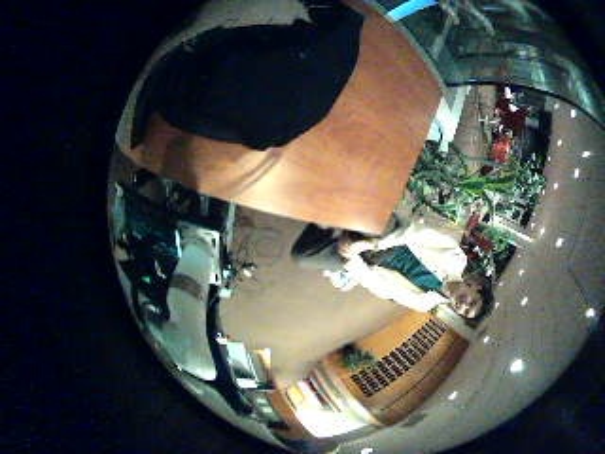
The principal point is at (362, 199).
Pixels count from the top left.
**Question:** the depth at the spot at (265, 203)?
**Answer:** The camera is 10.0 inches from the spot at (265, 203).

**Question:** How far is it from the spot at (307, 237) over to the spot at (363, 311)?
**Answer:** It's about 100.9 inches.

**Question:** What is the distance between the camera and the spot at (452, 244)?
**Answer:** About 27.8 inches from the camera.

**Question:** camera to the spot at (258, 290) distance pls
**Answer:** It's 41.3 inches away.

**Question:** Can you tell how far the spot at (416, 129) is from the camera?
**Answer:** The spot at (416, 129) sits about 16.3 inches away.

**Question:** The spot at (401, 316) vs the spot at (307, 237): is the first one nearer the camera? True or false?
**Answer:** False.

**Question:** How far off is the spot at (363, 311) from whoever took this picture?
**Answer:** 92.4 inches or so.

